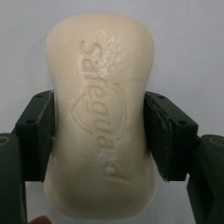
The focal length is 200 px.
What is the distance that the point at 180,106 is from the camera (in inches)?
4.77

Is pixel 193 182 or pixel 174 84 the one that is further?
pixel 174 84

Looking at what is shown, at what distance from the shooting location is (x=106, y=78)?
77 mm

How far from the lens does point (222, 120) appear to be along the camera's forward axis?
0.125 meters

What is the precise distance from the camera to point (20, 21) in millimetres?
110

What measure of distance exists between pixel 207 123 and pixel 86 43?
0.280ft

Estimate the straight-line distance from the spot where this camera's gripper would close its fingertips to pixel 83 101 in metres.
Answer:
0.032

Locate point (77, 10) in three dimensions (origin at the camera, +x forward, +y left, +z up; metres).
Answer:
(0.116, 0.020, 0.059)

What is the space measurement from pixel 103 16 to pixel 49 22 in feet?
0.144

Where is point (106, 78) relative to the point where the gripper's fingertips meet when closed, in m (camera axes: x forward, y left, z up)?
(-0.030, -0.008, 0.008)

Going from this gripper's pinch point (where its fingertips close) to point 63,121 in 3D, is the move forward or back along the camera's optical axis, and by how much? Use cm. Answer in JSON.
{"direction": "back", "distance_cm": 2.9}

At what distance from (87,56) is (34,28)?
5.6 cm

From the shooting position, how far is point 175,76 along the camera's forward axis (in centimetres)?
12.2

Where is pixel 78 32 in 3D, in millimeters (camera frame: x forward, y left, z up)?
(79, 14, 31)

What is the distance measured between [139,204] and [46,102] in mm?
56

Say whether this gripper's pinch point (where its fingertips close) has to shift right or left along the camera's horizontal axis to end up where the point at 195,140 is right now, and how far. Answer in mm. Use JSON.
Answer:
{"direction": "right", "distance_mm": 39}

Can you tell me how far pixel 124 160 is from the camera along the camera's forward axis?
76mm

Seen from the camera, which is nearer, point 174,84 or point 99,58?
point 99,58

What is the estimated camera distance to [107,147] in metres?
0.075

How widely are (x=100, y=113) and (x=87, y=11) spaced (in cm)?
7.3

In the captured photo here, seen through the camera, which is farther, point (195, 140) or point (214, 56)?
point (214, 56)

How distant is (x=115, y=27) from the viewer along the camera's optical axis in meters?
0.081

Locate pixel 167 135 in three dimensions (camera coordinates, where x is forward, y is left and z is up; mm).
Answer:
(78, -20, -9)

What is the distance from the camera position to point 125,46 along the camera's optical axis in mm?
80

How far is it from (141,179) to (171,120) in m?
0.025
